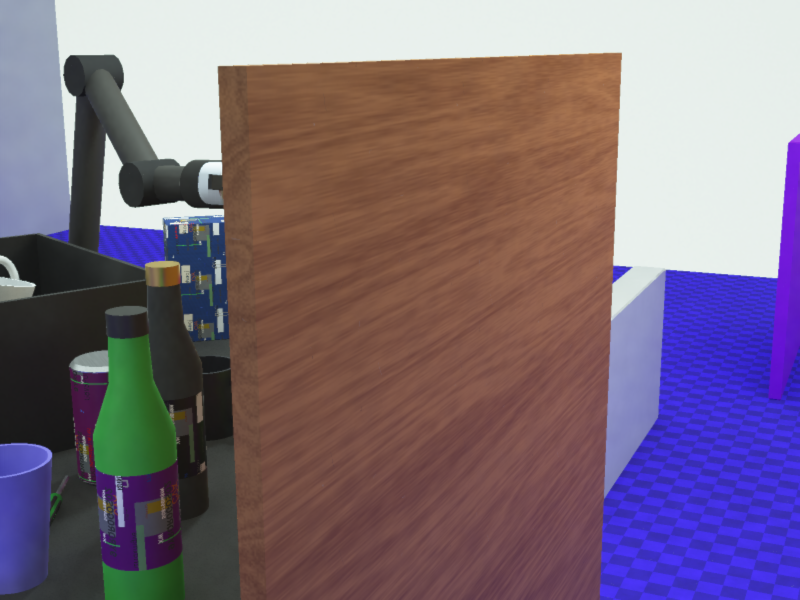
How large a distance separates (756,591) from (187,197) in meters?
1.56

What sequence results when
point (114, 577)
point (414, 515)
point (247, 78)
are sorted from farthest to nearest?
1. point (414, 515)
2. point (114, 577)
3. point (247, 78)

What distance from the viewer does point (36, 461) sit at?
34.50 inches

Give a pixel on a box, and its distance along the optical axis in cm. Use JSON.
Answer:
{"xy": [200, 273], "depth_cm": 154.2}

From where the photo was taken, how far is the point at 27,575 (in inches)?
33.33

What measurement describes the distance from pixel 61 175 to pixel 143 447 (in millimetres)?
6178

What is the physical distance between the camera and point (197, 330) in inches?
61.39

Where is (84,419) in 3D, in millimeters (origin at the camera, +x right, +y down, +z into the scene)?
(-303, 115, 1032)

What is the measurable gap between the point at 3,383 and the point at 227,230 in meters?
0.54

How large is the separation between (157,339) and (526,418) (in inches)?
17.47

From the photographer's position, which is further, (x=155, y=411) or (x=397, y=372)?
(x=397, y=372)

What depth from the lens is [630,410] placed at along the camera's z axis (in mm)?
2870

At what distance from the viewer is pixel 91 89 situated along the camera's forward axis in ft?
4.67

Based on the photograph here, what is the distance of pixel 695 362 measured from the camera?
3828mm

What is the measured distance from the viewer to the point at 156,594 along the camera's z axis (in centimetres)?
80.4

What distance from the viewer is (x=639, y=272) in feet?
10.13

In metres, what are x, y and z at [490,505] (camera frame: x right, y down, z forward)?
(0.093, 0.211, 1.106)

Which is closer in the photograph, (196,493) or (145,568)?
(145,568)
